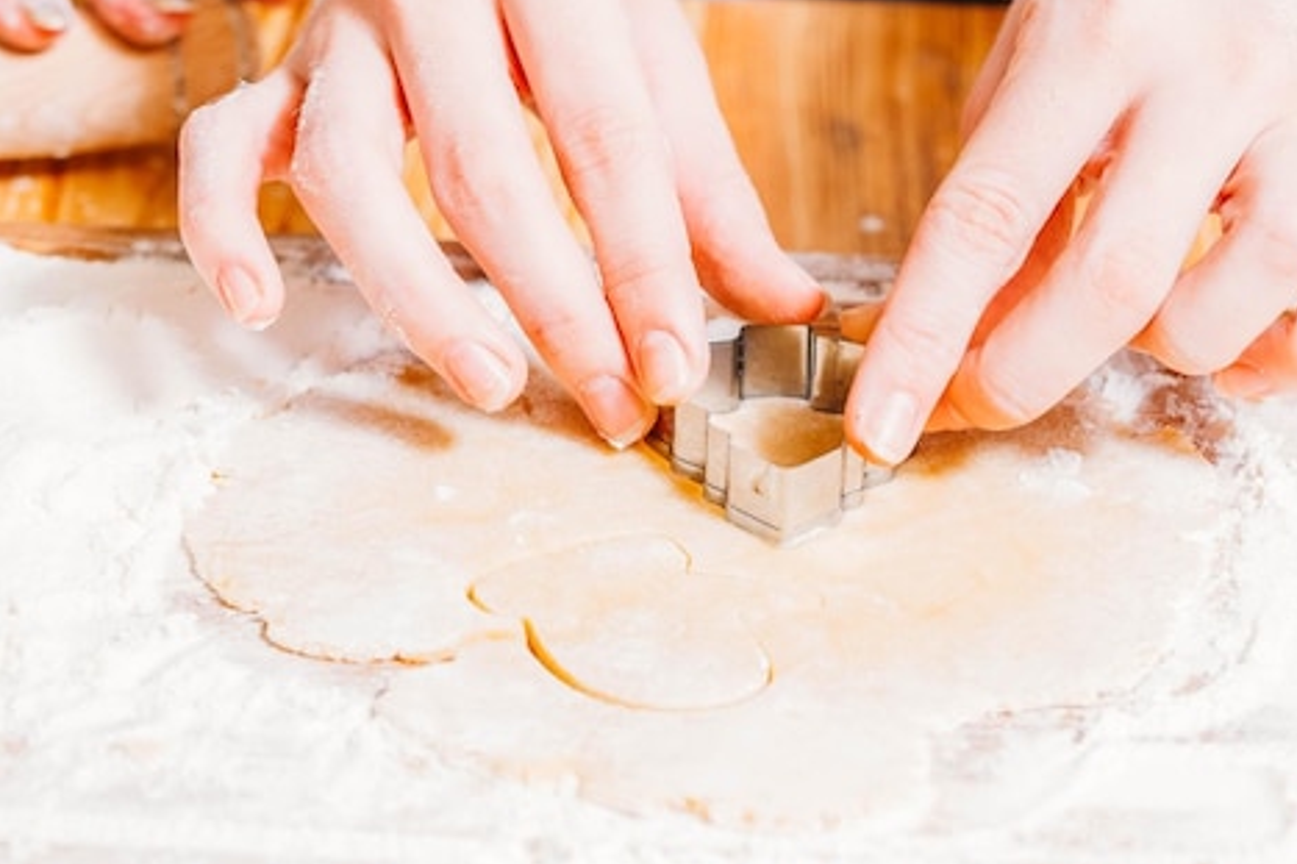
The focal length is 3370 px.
Operator: Report the depth value at the metal cookie cutter at (737, 462). Use cm. Digits only.
Robot: 72.8
Operator: The metal cookie cutter at (737, 462) width? Use cm. Digits only.
Robot: 4.8
Operator: What's the overall length of the rolled dough? Use cm. Digits only.
Robot: 21.6
